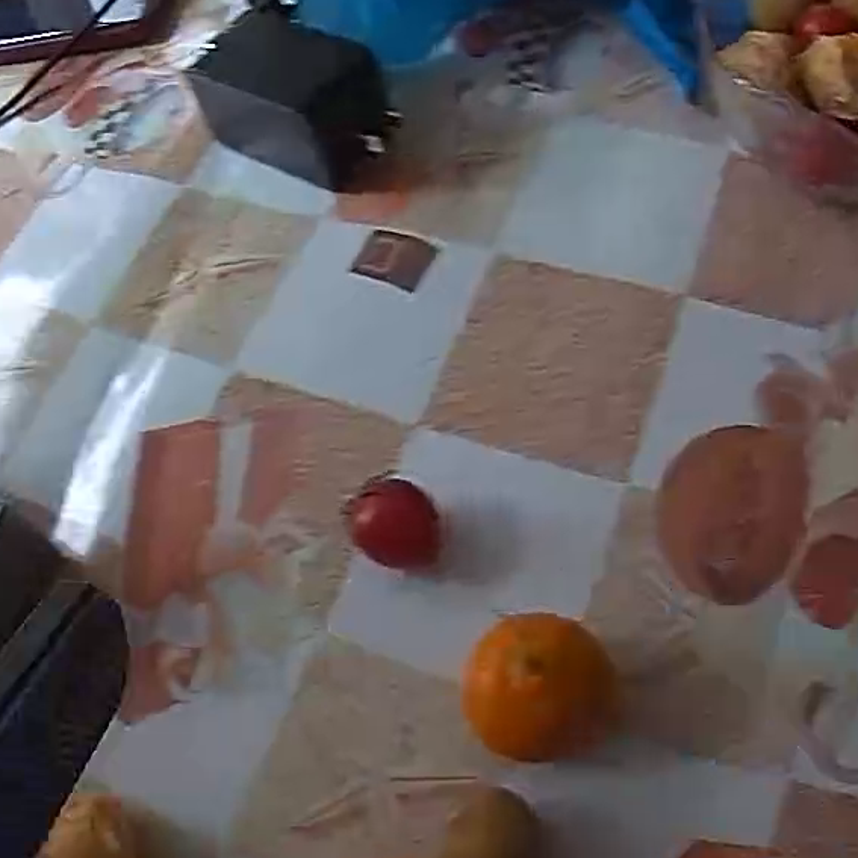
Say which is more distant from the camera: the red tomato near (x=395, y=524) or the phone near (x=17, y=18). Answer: the phone
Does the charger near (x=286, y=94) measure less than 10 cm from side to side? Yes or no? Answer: yes
